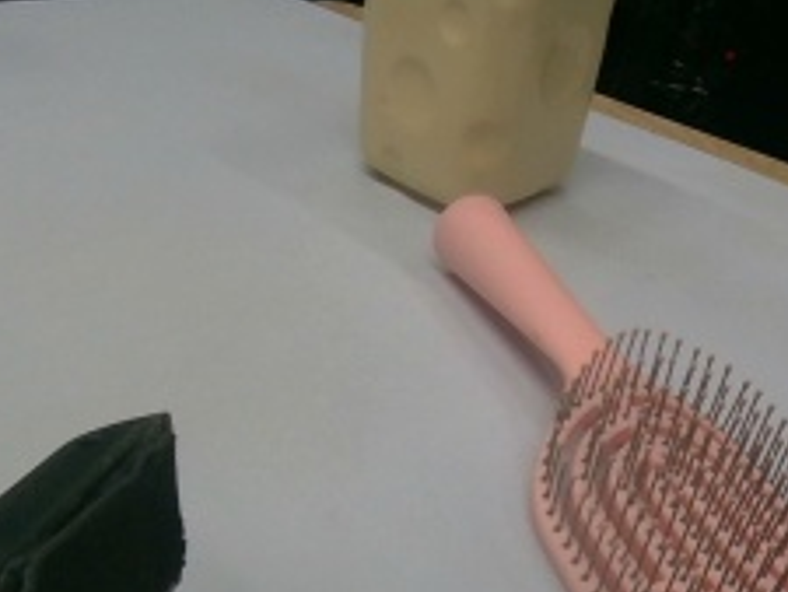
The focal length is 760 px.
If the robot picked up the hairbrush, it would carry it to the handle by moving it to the left in the frame.
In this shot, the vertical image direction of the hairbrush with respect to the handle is down.
